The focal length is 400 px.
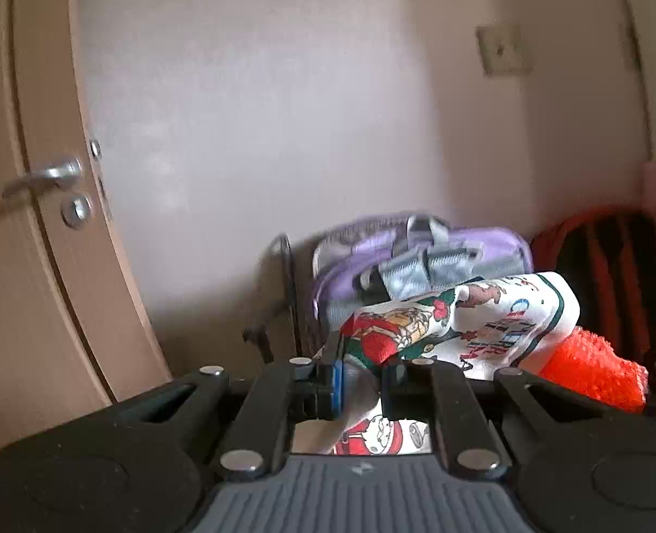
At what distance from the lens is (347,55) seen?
1.868 ft

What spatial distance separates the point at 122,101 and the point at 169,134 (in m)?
0.119

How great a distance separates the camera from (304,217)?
0.658m

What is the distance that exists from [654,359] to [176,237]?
2.969ft

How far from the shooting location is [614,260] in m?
0.558

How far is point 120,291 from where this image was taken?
0.605m

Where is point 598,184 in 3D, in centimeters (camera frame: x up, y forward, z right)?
(14.2, 59.5, 48.0)

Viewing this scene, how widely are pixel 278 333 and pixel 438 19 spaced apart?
0.594 meters

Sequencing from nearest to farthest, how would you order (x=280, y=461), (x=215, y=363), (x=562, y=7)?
(x=280, y=461)
(x=562, y=7)
(x=215, y=363)

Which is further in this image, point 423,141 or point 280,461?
point 423,141

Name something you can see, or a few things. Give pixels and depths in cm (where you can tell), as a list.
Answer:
- silver lever handle [44,177]: 49.0 cm
- netting [592,371]
- pale wall [284,63]: 58.0 cm

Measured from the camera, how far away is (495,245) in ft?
1.515

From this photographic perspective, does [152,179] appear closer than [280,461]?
No

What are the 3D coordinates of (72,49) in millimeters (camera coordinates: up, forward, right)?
(331, 478, -414)

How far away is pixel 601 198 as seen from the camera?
0.603 metres

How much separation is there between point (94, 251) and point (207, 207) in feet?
0.681

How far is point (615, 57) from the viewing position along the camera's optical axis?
516 millimetres

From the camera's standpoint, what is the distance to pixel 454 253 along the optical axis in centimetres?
45.6
